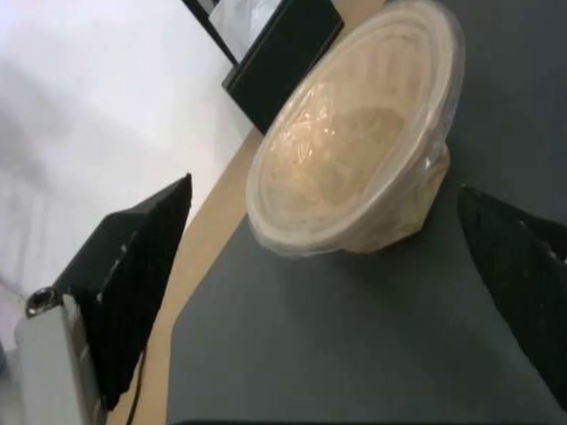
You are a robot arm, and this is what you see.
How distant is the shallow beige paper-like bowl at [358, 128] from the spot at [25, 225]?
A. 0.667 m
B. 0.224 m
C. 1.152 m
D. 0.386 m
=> A. 0.667 m
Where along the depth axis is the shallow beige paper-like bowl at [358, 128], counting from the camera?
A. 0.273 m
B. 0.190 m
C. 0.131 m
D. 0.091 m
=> A. 0.273 m
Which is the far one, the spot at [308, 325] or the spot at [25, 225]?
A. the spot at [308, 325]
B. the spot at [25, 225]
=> B. the spot at [25, 225]
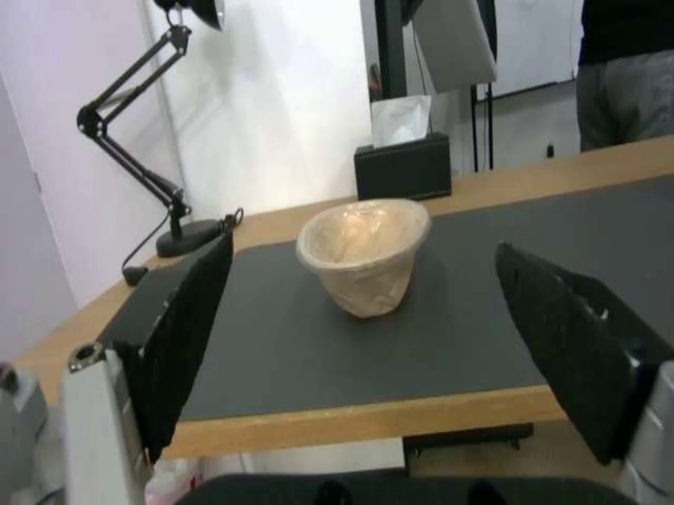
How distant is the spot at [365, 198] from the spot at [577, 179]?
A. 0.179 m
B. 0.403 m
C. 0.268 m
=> B. 0.403 m
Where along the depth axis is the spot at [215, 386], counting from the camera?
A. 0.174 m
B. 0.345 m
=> B. 0.345 m
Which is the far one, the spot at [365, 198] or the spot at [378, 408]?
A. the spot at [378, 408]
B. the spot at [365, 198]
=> B. the spot at [365, 198]
